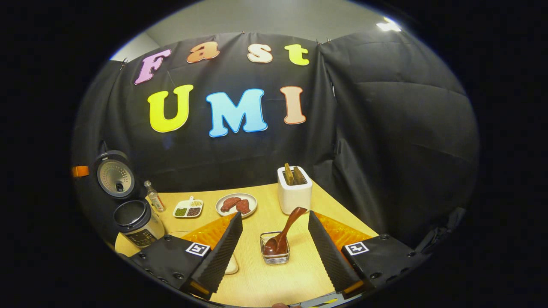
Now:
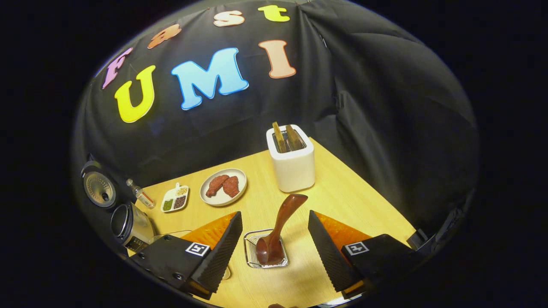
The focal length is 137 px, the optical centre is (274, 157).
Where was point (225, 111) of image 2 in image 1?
[244, 145]
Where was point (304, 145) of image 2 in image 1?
[305, 182]
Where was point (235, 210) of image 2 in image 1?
[245, 224]
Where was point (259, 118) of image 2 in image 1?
[270, 157]
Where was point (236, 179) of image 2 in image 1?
[248, 202]
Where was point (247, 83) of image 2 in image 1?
[266, 126]
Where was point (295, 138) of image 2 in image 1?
[300, 176]
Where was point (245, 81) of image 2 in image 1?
[265, 123]
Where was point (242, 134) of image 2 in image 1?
[254, 167]
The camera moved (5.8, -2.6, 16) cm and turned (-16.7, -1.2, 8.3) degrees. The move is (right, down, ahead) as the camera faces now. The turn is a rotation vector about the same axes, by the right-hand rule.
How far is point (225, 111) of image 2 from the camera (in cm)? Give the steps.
Same point in image 1: (244, 145)
Lens distortion: too large to triangulate
Depth by eye ≈ 63.3 cm
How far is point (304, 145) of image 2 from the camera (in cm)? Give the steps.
Same point in image 1: (305, 182)
Lens distortion: small
With the camera's turn undone = (305, 182) rotated by (16.7, 1.2, -8.3) degrees = (308, 137)
Shift in y = 137 − 145 = -8 px, too small to triangulate
Depth by eye ≈ 39.0 cm
